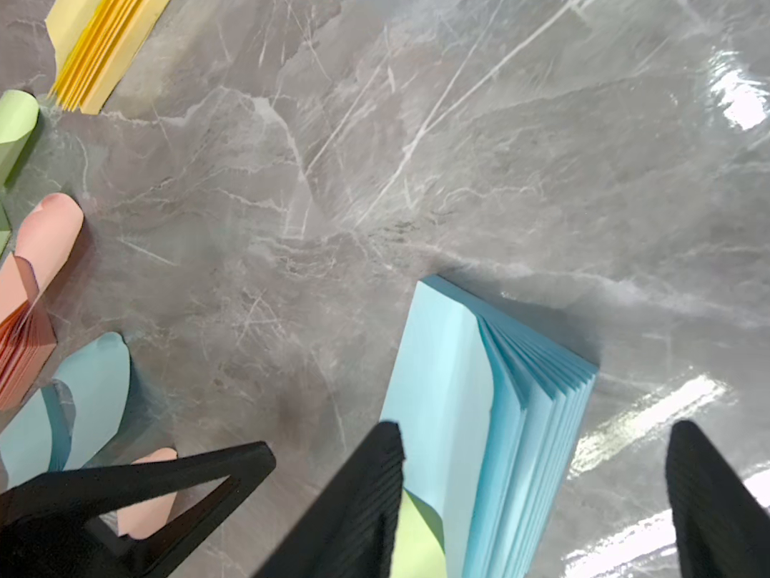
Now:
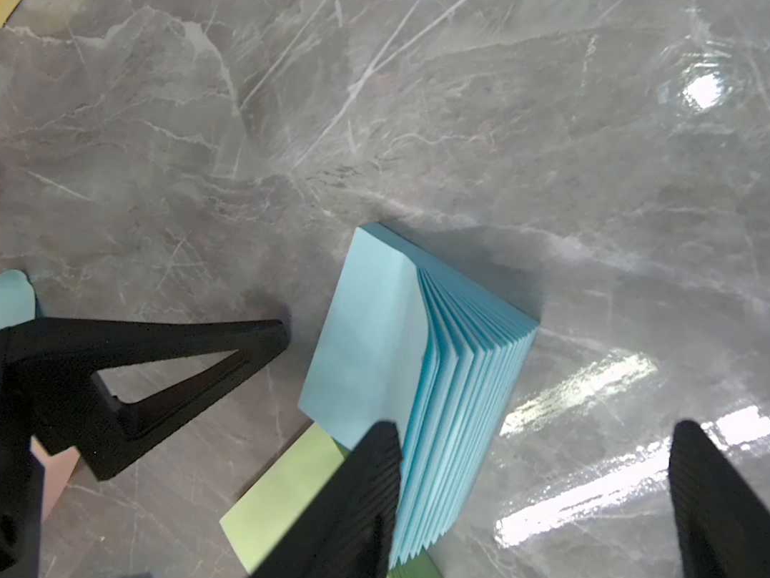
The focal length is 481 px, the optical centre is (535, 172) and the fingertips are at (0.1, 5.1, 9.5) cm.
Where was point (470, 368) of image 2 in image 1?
[534, 416]
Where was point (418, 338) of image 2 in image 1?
[482, 387]
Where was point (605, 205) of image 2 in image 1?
[656, 248]
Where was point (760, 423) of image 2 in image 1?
out of view
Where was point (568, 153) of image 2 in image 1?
[616, 198]
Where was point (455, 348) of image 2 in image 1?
[518, 395]
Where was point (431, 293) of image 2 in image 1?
[491, 342]
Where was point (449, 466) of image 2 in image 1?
[519, 516]
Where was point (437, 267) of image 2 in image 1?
[495, 316]
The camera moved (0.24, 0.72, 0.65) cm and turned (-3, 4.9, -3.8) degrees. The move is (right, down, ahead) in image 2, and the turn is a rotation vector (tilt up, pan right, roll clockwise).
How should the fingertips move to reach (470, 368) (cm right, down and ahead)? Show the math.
Match in image 1: (534, 416)
Lens distortion: small, but non-square pixels can throw off triangulation
Depth ≈ 14.9 cm
Right of the camera ≈ -2.0 cm
Down from the camera ≈ 5.7 cm
From the fingertips = (right, down, depth) − fingertips = (-2.0, 5.7, 14.9) − (0.1, 5.1, 9.5) = (-2.1, 0.6, 5.4) cm
Between the fingers? no
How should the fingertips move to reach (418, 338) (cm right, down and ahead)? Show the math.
Match in image 1: (482, 387)
Lens distortion: small, but non-square pixels can throw off triangulation
Depth ≈ 15.5 cm
Right of the camera ≈ -3.8 cm
Down from the camera ≈ 5.0 cm
From the fingertips = (right, down, depth) − fingertips = (-3.8, 5.0, 15.5) − (0.1, 5.1, 9.5) = (-3.9, -0.1, 6.0) cm
Between the fingers? no
